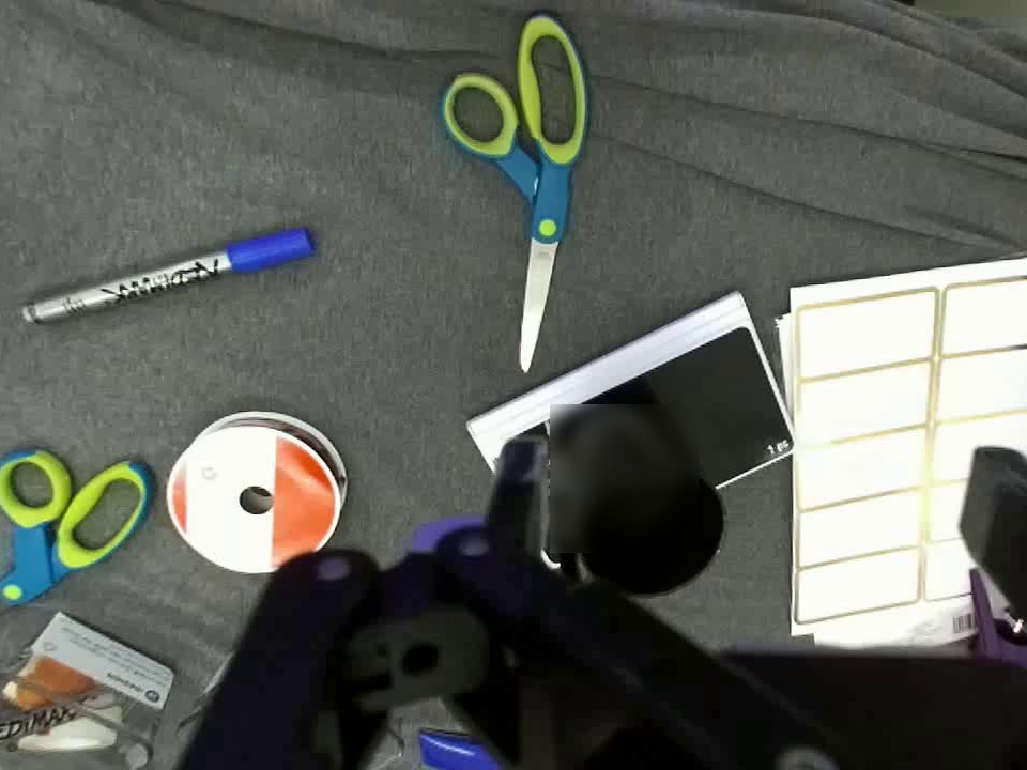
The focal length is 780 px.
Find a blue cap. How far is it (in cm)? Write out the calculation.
Pixel: (281, 247)
Edges: (229, 259), (311, 241)
Size in pixels = √((311 − 229)² + (259 − 241)²) = 84 px
True size ≈ 4.7 cm
Depth = focal length × true size / size in pixels = 780 × 4.7 / 84 = 43.6 cm
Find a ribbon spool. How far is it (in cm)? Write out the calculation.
Pixel: (258, 474)
Edges: (203, 555), (315, 428)
Size in pixels = √((315 − 203)² + (555 − 428)²) = 169 px
True size ≈ 10.2 cm
Depth = focal length × true size / size in pixels = 780 × 10.2 / 169 = 47.1 cm
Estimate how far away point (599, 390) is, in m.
0.52
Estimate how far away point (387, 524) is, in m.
0.53
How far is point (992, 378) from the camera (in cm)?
56.9
